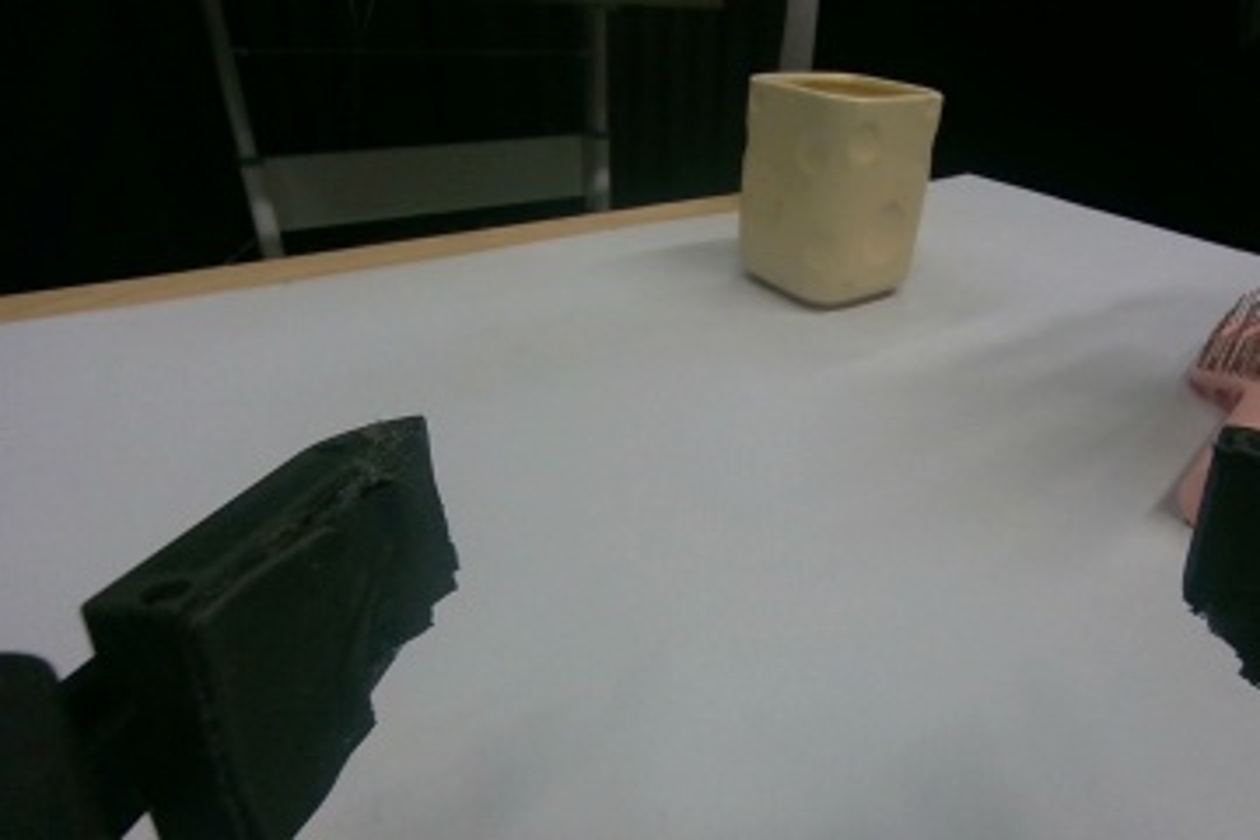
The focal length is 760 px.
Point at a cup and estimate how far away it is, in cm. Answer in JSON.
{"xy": [841, 127], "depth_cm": 36.2}
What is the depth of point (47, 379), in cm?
28.6
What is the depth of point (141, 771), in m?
0.055
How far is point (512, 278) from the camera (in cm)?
41.5
